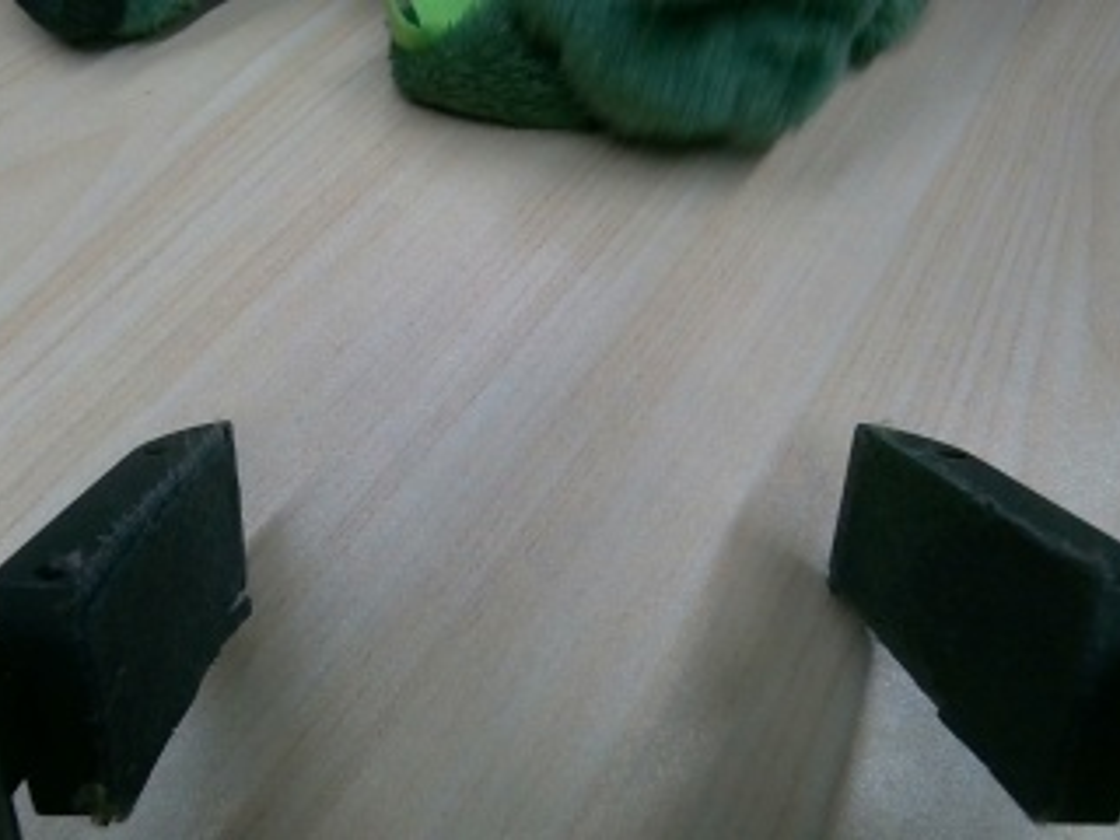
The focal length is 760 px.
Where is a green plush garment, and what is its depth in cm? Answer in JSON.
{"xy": [666, 71], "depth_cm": 12.3}
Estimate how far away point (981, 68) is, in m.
0.153
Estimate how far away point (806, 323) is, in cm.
12.4
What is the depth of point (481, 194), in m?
0.137
